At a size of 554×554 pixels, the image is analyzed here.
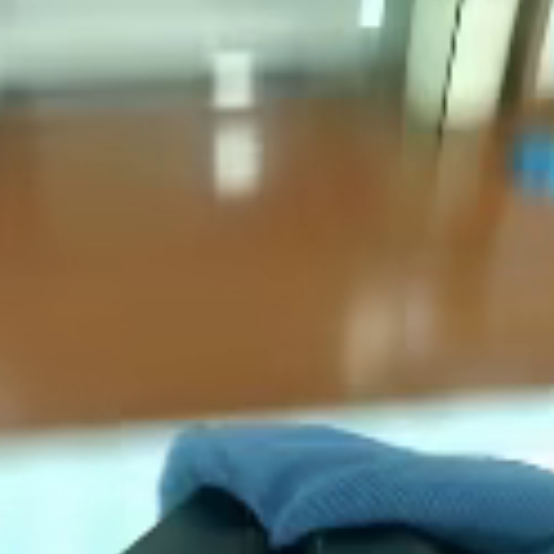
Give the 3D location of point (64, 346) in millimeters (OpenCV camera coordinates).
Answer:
(-199, 65, 1012)

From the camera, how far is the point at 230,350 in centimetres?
102.0

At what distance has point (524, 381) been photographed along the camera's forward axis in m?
1.006

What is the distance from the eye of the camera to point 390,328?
3.471 feet

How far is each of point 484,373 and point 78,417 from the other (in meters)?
0.380

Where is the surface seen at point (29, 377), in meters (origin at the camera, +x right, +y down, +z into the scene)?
(-0.225, 0.091, 0.977)

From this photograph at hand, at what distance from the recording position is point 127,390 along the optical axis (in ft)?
3.173

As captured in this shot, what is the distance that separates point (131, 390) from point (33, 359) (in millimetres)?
101

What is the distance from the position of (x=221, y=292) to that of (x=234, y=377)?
5.00 inches

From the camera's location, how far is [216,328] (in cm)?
104.3

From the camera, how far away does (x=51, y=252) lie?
1129 millimetres

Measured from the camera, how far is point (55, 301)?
41.95 inches

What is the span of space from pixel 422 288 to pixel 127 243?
0.316 m

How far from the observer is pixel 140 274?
110.8 cm

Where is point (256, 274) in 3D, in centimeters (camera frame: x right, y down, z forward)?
(-2.1, -0.2, 111.9)

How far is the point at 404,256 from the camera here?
1.161 meters
